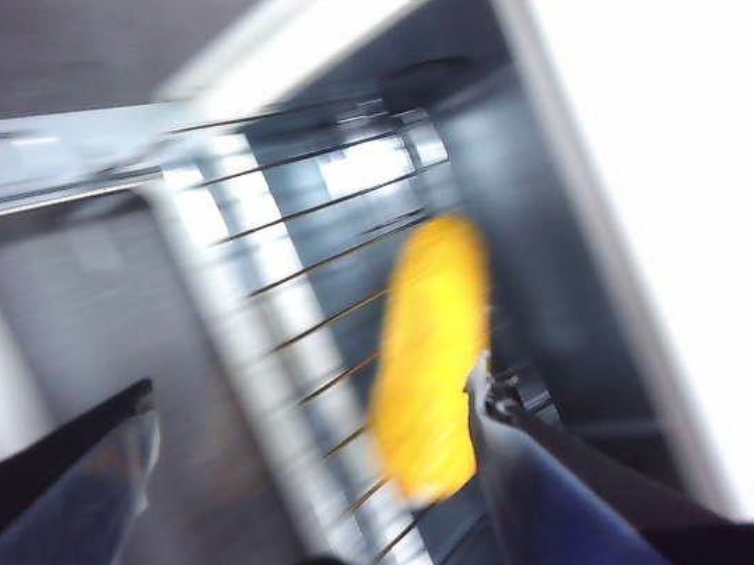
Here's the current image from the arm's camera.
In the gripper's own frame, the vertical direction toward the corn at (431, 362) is down.
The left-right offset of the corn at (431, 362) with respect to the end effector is 4.7 cm right.
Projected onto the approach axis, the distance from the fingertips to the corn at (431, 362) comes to 11.2 cm.
